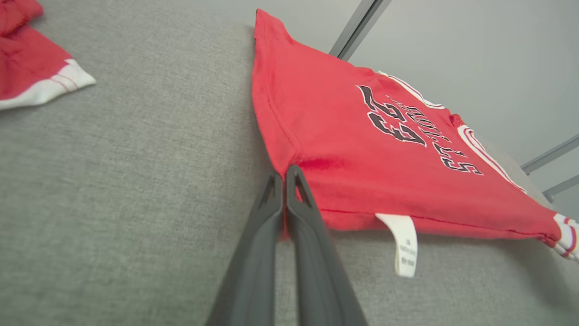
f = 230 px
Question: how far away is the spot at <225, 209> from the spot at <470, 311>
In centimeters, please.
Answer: Around 19.9 centimeters.

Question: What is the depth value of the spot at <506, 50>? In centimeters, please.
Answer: Around 61.7 centimeters.

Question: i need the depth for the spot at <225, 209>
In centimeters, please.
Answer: Around 13.2 centimeters.

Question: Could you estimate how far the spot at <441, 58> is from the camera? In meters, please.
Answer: Around 0.644 meters.

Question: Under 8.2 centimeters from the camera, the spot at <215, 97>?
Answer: No.

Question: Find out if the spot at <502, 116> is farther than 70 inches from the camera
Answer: No.

